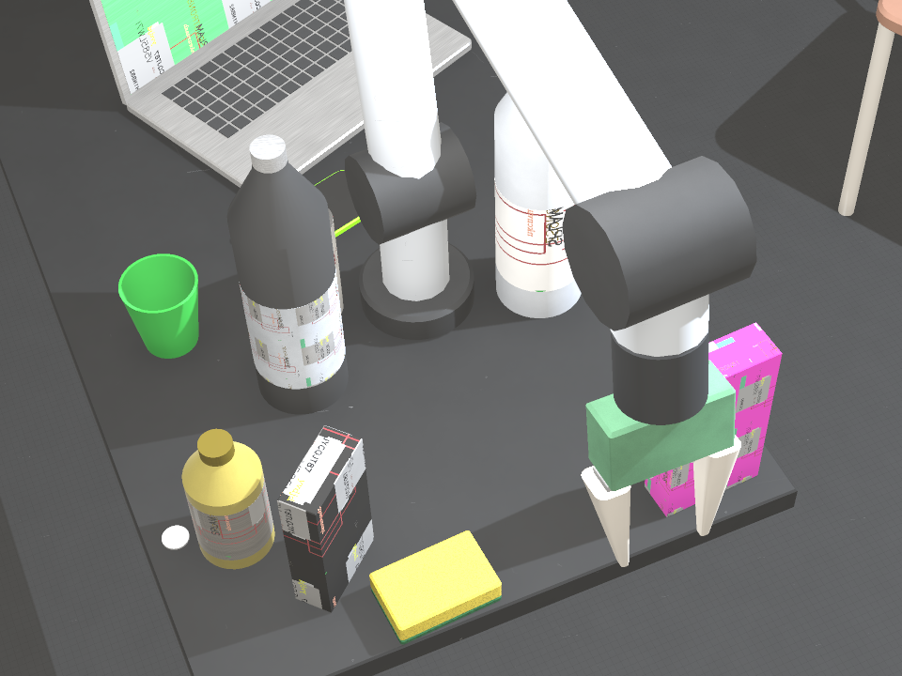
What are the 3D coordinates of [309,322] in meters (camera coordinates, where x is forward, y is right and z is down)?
(1.483, -0.127, -0.014)

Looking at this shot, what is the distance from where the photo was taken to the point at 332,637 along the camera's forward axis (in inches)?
56.11

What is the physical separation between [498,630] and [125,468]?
3.333ft

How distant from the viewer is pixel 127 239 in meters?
1.74

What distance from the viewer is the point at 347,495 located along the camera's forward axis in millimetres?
1379

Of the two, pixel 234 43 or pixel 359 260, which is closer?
pixel 359 260

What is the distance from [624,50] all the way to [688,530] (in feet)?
6.34

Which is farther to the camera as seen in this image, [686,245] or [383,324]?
[383,324]

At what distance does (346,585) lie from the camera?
4.770 feet

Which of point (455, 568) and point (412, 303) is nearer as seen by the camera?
point (455, 568)

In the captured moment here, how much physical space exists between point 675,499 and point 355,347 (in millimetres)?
360

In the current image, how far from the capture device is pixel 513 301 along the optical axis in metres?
1.65

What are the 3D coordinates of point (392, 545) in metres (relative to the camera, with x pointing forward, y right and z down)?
(1.483, -0.053, 0.187)

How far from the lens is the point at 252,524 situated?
1432 millimetres

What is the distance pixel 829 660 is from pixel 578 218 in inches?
59.43

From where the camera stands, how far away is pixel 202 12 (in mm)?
1878

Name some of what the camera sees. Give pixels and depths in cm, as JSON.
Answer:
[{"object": "sponge", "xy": [435, 587], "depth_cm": 142.3}, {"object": "laptop", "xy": [244, 73], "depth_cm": 187.9}]

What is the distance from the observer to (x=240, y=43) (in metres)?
1.91
